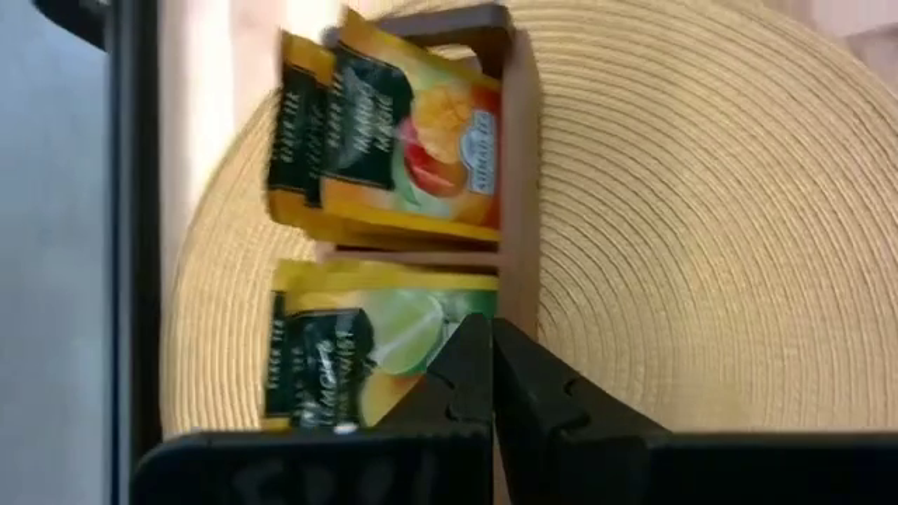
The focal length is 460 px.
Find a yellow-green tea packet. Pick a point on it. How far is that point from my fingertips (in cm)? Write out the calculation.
Where the fingertips would meet: pixel (495, 336), depth ≈ 11.0 cm
Yellow-green tea packet: pixel (410, 177), depth ≈ 15.1 cm
Forward = object depth - fingertip depth = 15.1 - 11.0 = 4.1 cm
Right of the fingertips ≈ -2.4 cm
Down from the fingertips ≈ -4.5 cm
Total distance = √(forward² + right² + down²) = √(4.1² + (-2.4)² + (-4.5)²) = 6.5 cm
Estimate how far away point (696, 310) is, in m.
0.177
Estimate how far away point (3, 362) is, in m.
0.286
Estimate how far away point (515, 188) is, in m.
0.154
